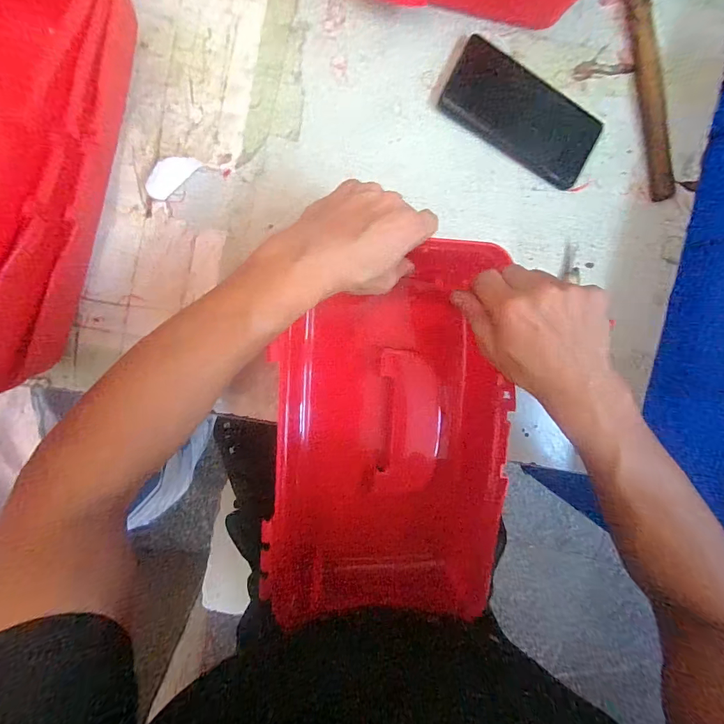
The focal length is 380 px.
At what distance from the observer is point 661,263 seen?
1.421 feet

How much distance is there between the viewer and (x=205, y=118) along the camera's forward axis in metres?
0.360

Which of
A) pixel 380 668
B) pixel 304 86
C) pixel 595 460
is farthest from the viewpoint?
pixel 304 86

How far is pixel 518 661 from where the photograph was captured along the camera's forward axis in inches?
12.88

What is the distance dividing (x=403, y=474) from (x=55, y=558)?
280mm

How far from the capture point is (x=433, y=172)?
390mm

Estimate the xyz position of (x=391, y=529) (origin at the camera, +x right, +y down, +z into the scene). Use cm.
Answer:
(3.0, 16.7, 38.1)

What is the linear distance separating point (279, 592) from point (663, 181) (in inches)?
22.26

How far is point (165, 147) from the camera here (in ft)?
1.161

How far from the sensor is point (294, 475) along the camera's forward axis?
1.229 ft

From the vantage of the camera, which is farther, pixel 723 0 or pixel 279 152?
pixel 723 0

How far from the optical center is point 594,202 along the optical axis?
41.5 cm

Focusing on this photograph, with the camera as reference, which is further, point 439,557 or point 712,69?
point 712,69

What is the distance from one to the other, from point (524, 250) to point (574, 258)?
0.056 metres

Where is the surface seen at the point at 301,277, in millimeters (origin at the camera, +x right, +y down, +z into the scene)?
(-42, -58, 261)

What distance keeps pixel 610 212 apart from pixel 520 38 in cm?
20.1

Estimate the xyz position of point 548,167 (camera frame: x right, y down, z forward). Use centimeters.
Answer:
(19.6, -20.4, 40.3)

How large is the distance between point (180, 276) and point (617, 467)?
0.405 m

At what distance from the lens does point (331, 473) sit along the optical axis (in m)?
0.386

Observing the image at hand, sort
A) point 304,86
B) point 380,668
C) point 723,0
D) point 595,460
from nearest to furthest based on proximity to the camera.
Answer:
point 595,460
point 380,668
point 304,86
point 723,0

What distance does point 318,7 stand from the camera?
361 millimetres

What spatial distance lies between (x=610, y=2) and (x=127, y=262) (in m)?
0.556

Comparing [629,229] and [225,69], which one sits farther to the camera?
[629,229]
